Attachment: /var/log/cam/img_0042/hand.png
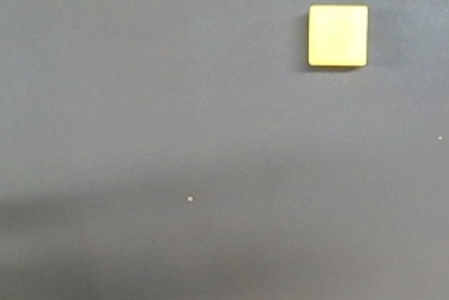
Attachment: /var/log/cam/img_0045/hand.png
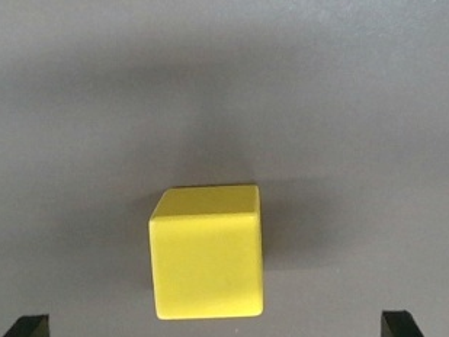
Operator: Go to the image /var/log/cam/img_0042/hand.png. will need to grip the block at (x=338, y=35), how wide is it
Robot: about 5.3 cm
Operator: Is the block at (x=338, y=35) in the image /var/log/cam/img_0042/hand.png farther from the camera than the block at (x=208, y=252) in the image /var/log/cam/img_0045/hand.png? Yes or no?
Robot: yes
